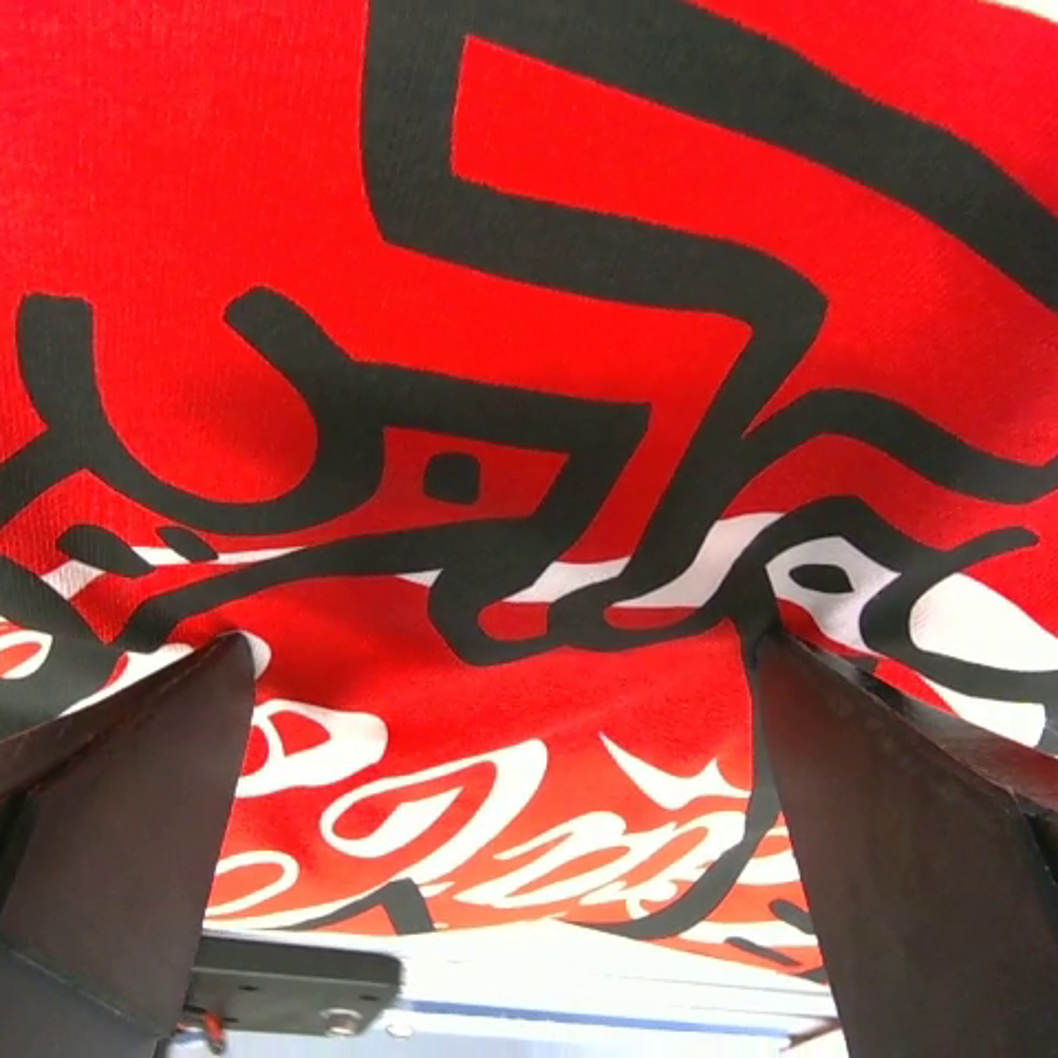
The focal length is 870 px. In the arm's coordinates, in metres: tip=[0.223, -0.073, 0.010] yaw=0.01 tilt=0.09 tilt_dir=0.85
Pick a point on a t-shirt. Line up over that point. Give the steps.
T-shirt: pixel (494, 331)
Where the gripper would land: (503, 646)
Gap right in the picture ≈ 0.000 m
Gap up in the picture ≈ 0.068 m
Picture right, in the arm's axes = (cos(yaw), sin(yaw)) = (cos(0.01), sin(0.01)) = (1.000, 0.010)
Picture up, in the arm's axes = (-sin(yaw), cos(yaw)) = (-0.010, 1.000)
Move = gap right * picture right + gap up * picture up = 0.000 * (1.000, 0.010) + 0.068 * (-0.010, 1.000) = (-0.001, 0.068) m
New position = tip + move = (0.223, -0.073) + (-0.001, 0.068) = (0.222, -0.005) m
Length of the move = sqrt((-0.001)^2 + 0.068^2) = 0.068 m
Lined up to begin with (within 0.02 m)? 0.068 >= 0.02, so no
